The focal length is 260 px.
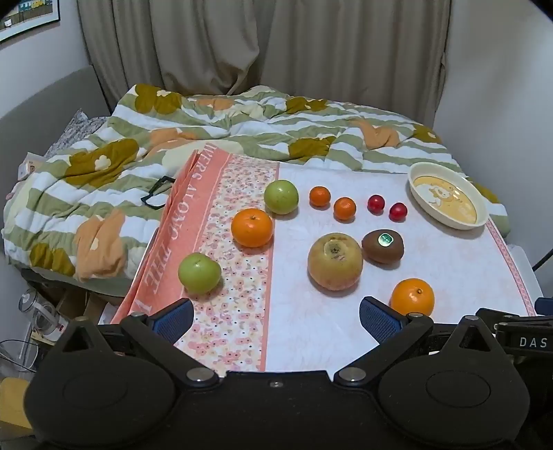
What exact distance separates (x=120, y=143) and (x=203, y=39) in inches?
29.74

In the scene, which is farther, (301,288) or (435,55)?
(435,55)

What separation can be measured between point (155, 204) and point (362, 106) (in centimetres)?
120.1

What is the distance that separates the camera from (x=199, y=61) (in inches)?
43.95

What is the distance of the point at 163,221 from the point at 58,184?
0.69 m

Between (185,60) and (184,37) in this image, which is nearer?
(184,37)

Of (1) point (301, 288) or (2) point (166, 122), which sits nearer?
(1) point (301, 288)

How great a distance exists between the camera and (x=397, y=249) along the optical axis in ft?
1.08

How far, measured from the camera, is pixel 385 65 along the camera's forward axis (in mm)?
1164

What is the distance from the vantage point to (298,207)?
1.402 feet

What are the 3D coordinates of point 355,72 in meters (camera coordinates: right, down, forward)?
(0.465, -0.989, 1.231)

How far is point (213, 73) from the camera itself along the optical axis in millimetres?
1203

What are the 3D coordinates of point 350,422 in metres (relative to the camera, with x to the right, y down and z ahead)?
(0.016, 0.039, 0.045)

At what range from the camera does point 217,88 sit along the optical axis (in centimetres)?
128.1

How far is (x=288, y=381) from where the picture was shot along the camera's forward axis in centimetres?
6.0

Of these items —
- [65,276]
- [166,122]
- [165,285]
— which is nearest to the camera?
[165,285]

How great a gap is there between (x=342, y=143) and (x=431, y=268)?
64.6cm

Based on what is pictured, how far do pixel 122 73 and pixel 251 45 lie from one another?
826 millimetres

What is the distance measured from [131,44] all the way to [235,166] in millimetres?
1337

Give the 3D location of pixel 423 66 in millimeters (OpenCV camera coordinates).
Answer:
(886, -1051, 1102)

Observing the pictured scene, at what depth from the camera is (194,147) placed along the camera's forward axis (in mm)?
821

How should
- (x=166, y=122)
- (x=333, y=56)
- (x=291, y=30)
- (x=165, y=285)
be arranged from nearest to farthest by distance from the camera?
(x=165, y=285) → (x=166, y=122) → (x=291, y=30) → (x=333, y=56)

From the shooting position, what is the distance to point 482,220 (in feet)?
1.29
